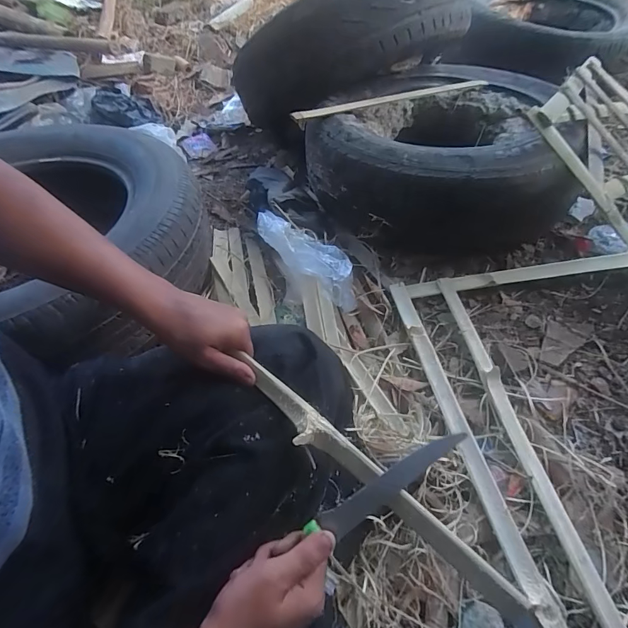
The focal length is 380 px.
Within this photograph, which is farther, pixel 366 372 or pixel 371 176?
pixel 371 176

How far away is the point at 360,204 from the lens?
2.366 ft

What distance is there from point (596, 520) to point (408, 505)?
0.32 metres

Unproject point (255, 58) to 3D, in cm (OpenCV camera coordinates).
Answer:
(-14.4, -62.9, 91.9)

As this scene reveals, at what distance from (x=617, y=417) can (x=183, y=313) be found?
24.04 inches

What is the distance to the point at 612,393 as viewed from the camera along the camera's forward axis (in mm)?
584

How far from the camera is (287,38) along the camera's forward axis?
84.2 centimetres

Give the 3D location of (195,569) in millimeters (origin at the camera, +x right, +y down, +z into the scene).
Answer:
(-99, 214, 333)

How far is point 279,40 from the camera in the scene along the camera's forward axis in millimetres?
856

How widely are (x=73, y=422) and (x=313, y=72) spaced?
0.86 m

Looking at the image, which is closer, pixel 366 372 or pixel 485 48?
pixel 366 372

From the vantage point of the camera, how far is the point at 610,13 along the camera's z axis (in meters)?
1.24

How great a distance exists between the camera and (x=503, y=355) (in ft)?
2.00

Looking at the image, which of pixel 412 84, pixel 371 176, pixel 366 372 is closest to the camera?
pixel 366 372

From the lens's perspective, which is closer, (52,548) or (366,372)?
(52,548)

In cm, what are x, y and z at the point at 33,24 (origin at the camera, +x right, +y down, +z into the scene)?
(-106.9, -110.6, 142.5)

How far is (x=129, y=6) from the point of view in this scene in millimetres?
1634

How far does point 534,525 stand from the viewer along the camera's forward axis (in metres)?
0.48

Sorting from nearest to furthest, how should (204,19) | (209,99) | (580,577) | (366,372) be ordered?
(580,577), (366,372), (209,99), (204,19)

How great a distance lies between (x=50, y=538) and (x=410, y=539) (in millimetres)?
373

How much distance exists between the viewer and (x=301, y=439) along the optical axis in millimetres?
343

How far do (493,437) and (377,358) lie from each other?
0.20m

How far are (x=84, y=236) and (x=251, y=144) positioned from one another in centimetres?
91.3
